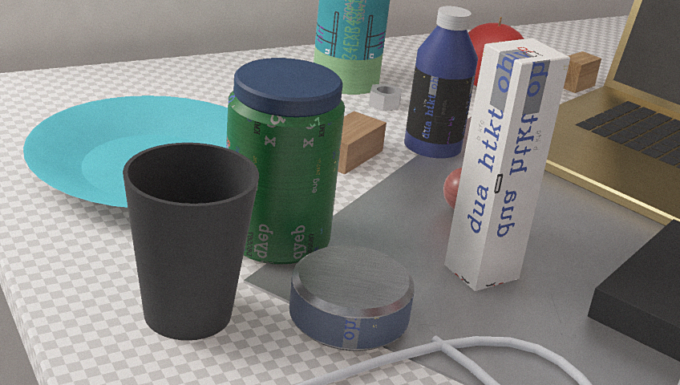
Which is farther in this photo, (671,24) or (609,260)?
(671,24)

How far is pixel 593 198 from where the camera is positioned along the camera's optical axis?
855mm

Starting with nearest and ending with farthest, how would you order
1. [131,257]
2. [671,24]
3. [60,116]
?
[131,257]
[60,116]
[671,24]

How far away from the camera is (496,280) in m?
0.71

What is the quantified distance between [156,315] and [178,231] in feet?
0.26

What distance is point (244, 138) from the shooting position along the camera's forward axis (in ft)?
2.17

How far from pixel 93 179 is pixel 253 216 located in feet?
0.60

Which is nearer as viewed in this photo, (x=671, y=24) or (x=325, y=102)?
(x=325, y=102)

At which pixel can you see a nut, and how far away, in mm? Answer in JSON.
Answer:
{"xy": [385, 97], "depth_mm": 979}

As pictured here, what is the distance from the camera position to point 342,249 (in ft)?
2.20

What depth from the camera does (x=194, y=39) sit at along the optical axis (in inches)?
43.77

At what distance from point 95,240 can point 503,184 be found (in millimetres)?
312

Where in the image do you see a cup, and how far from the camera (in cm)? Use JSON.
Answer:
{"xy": [189, 236], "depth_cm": 57.0}

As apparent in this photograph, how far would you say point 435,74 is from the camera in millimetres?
857

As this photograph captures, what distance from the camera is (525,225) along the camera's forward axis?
27.40 inches

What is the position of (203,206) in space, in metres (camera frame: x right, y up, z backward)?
(-0.082, -0.008, -0.559)

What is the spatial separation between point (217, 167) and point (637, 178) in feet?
1.43

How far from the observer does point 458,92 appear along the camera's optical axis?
86.5cm

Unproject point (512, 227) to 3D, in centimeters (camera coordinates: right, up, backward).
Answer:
(12.8, -2.6, -68.9)
